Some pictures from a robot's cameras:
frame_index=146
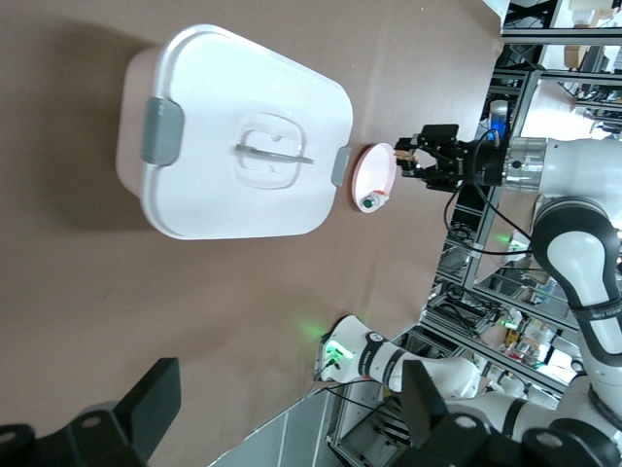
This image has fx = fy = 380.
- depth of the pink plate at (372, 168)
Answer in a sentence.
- It's 38.0 inches away.
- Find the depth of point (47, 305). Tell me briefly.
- Close to 19.6 inches.
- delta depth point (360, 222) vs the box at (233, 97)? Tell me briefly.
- Something like 23.6 inches.
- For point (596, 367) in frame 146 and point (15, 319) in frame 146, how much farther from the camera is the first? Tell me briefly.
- Looks like 3.0 inches.
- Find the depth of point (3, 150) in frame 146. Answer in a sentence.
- The depth is 16.3 inches.
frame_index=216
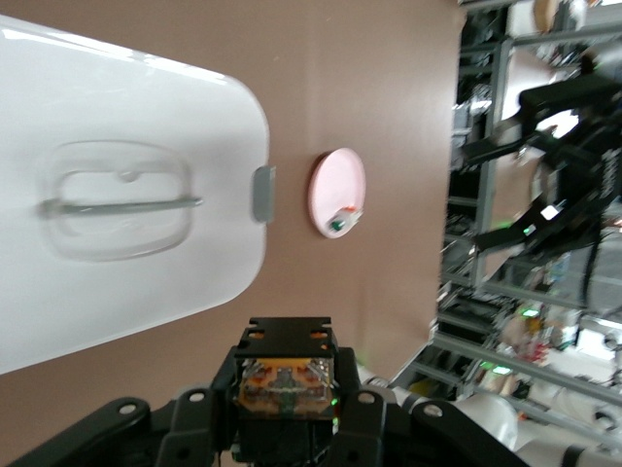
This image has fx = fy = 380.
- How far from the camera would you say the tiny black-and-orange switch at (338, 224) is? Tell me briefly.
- Roughly 31.4 inches.
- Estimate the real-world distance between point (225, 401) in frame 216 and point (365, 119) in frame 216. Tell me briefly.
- ~31.6 inches
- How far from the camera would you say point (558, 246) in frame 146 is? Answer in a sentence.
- Point (558, 246) in frame 146 sits about 19.9 inches away.
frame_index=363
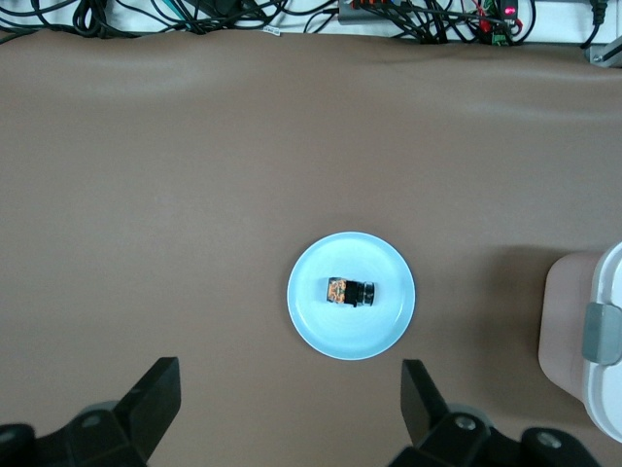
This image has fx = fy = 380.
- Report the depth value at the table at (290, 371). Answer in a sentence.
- I'd estimate 22.2 inches.
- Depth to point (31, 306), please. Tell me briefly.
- Depth: 22.3 inches.
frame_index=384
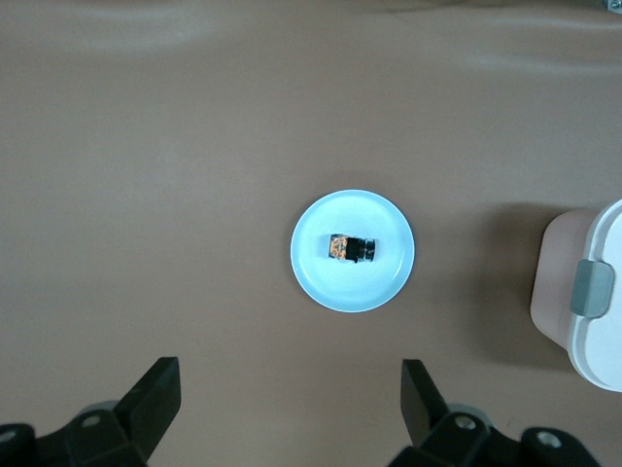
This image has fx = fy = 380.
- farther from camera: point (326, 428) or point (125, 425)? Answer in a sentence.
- Point (326, 428) is more distant.
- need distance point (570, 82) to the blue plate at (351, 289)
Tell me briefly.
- Roughly 18.0 inches.
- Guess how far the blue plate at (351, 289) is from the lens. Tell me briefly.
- Roughly 23.2 inches.
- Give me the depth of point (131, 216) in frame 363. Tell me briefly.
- Around 22.5 inches.
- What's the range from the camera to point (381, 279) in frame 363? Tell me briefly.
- 22.2 inches, roughly.
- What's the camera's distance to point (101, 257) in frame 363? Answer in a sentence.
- Point (101, 257) in frame 363 sits about 22.4 inches away.
